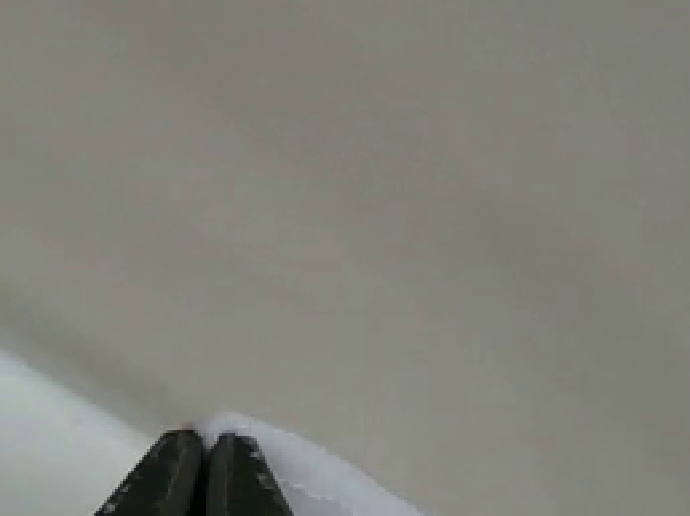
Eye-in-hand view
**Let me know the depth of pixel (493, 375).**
68.0 cm

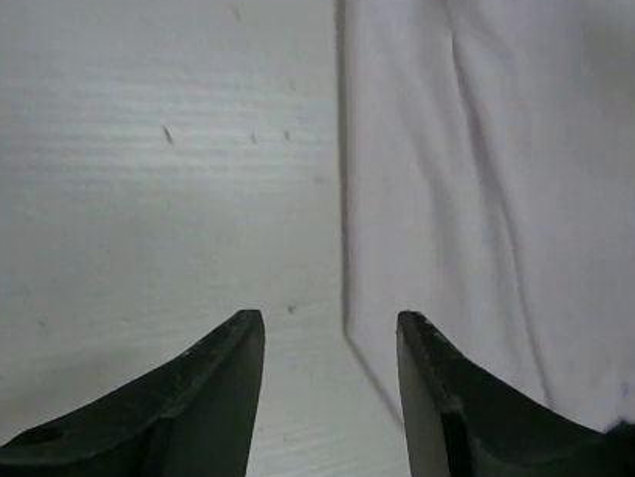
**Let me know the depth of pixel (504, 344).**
28.5 cm

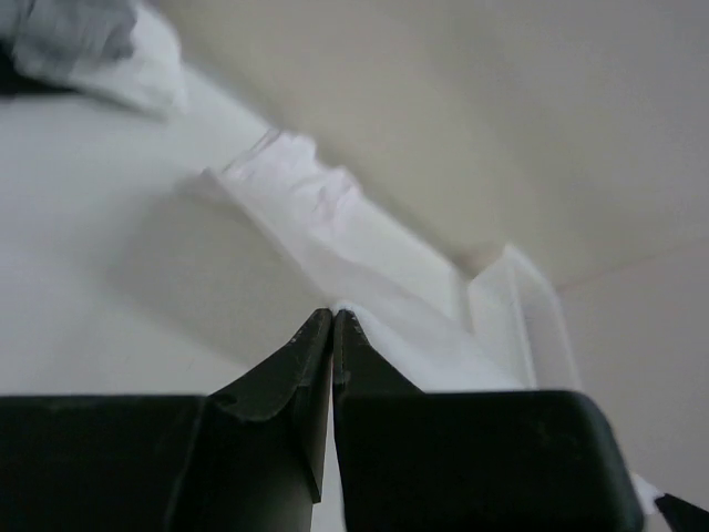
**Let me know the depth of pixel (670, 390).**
75.8 cm

